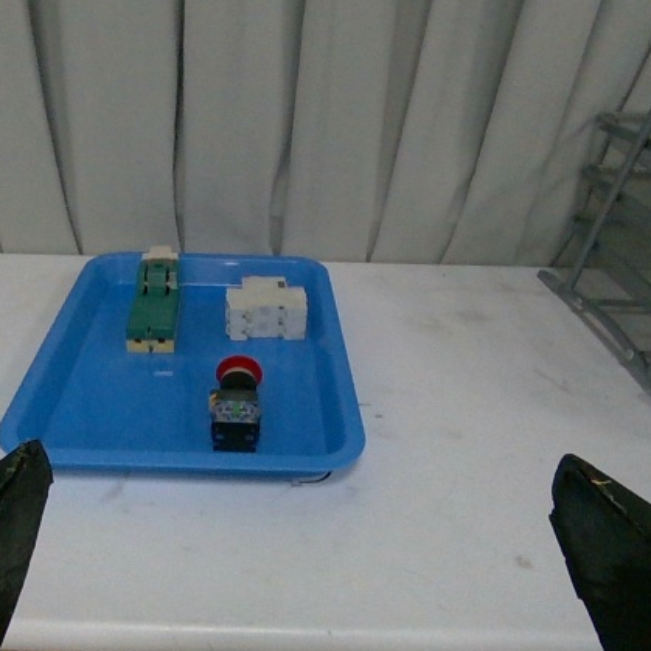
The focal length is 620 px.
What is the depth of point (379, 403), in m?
0.519
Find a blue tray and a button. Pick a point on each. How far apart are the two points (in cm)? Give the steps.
Blue tray: pixel (97, 393), depth ≈ 52.2 cm
Button: pixel (235, 400), depth ≈ 46.8 cm
Offset across the image ≈ 11.6 cm
Depth offset = 52.2 - 46.8 = 5.4 cm
Total distance = sqrt(offset across the image^2 + depth offset^2) = sqrt(11.6^2 + 5.4^2) = 12.8 cm
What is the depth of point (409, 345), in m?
0.593
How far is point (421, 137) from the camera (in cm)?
63.9
